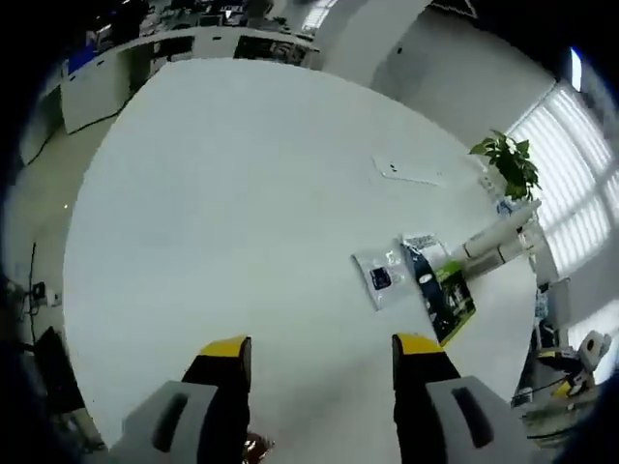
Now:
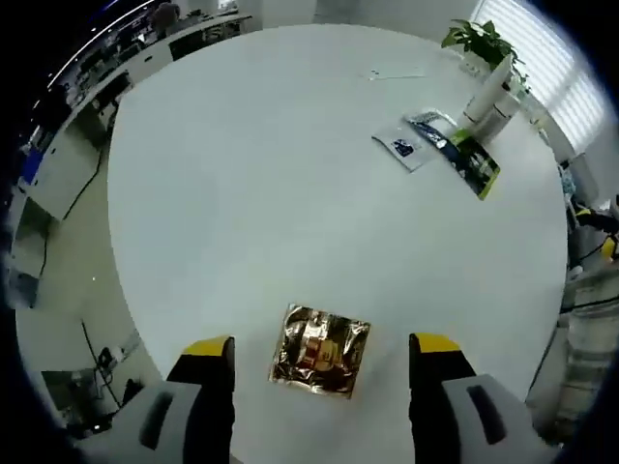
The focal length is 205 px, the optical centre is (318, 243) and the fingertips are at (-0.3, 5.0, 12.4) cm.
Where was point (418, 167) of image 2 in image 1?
[387, 305]
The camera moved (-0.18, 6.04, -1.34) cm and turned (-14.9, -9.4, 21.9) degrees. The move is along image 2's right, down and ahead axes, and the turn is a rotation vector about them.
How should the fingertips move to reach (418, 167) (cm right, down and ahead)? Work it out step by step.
Same point in image 1: (387, 305)
Lens distortion: too large to triangulate
Estimated depth: about 18.6 cm
Right of the camera: about 10.5 cm
Down from the camera: about -8.0 cm
Offset = (right, down, depth) - fingertips = (10.5, -8.0, 18.6) - (-0.3, 5.0, 12.4) = (10.8, -13.0, 6.2) cm
Between the fingers? no
